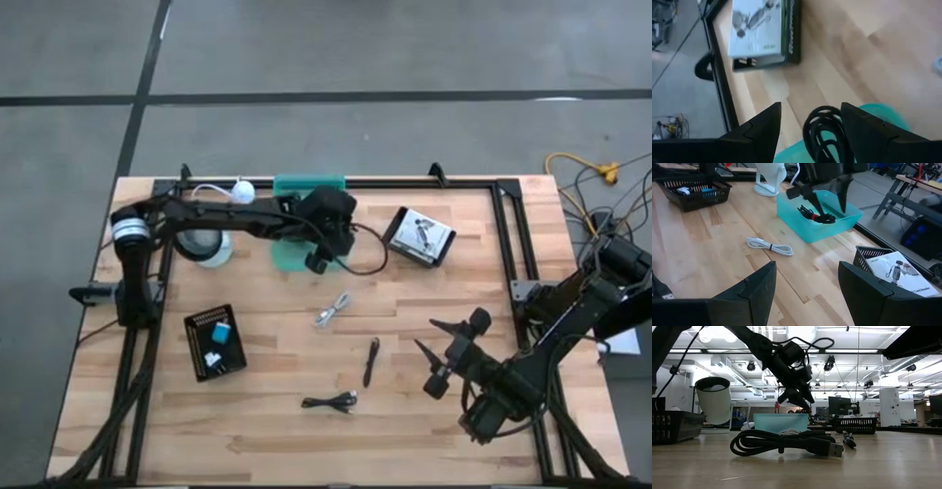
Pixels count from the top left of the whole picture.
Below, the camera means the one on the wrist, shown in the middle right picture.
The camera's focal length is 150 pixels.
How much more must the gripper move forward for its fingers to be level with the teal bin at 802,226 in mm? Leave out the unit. 299
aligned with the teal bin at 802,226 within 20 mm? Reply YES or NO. NO.
